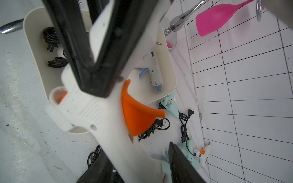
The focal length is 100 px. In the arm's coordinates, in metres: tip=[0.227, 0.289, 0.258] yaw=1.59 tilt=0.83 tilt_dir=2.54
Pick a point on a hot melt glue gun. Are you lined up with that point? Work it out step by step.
Hot melt glue gun: at (89, 110)
Spot straight below the gripper: (98, 124)
Offset right in the image ≈ -0.048 m
Offset up in the image ≈ 0.032 m
Image right, in the arm's axes = (cos(yaw), sin(yaw)) = (cos(1.59), sin(1.59)) = (-0.019, 1.000)
Image up, in the arm's axes = (-sin(yaw), cos(yaw)) = (-1.000, -0.019)
Move = offset right × image right + offset up × image up = -0.048 × (-0.019, 1.000) + 0.032 × (-1.000, -0.019) = (-0.031, -0.049) m
Goal = tip + move = (0.227, 0.289) + (-0.031, -0.049) = (0.196, 0.240) m
Length of the move = √((-0.031)² + (-0.049)²) = 0.058 m
Lined up (within 0.02 m)? 0.058 ≥ 0.02, so no
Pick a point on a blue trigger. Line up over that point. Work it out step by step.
Blue trigger: at (143, 72)
Spot straight below the gripper: (98, 124)
Offset right in the image ≈ 0.137 m
Offset up in the image ≈ 0.166 m
Image right, in the arm's axes = (cos(yaw), sin(yaw)) = (cos(1.59), sin(1.59)) = (-0.019, 1.000)
Image up, in the arm's axes = (-sin(yaw), cos(yaw)) = (-1.000, -0.019)
Move = offset right × image right + offset up × image up = 0.137 × (-0.019, 1.000) + 0.166 × (-1.000, -0.019) = (-0.169, 0.134) m
Goal = tip + move = (0.227, 0.289) + (-0.169, 0.134) = (0.058, 0.423) m
Length of the move = √((-0.169)² + 0.134²) = 0.216 m
Lined up to begin with (within 0.02 m)? 0.216 ≥ 0.02, so no
